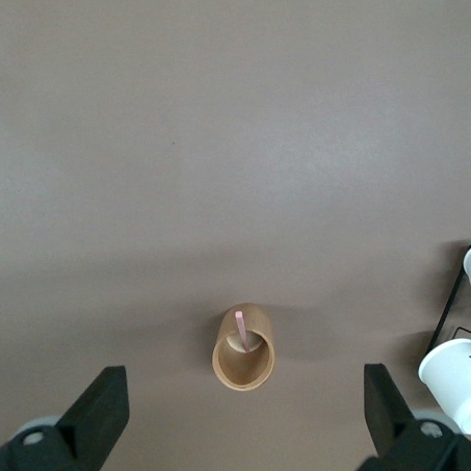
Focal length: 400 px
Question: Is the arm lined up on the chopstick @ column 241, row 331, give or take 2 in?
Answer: No.

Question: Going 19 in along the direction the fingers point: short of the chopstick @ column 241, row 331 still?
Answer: No.

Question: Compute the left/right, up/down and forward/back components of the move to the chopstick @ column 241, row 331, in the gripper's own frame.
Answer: Left: 1.1 in, down: 4.6 in, forward: 13.2 in.

